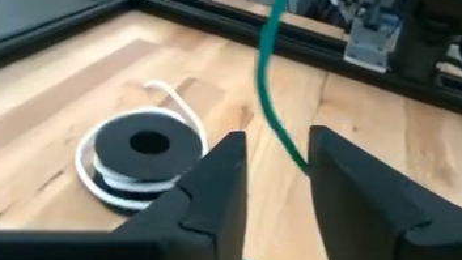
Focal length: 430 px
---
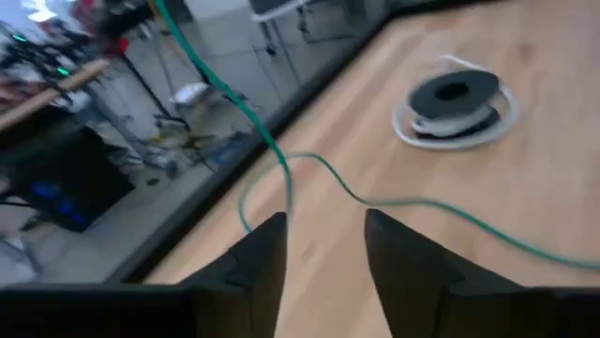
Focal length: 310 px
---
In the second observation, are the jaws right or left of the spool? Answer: left
